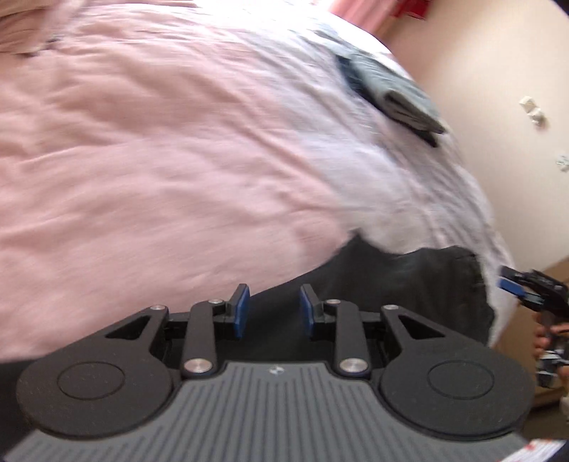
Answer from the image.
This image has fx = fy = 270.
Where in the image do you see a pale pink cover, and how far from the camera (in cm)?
(143, 161), 26.0 cm
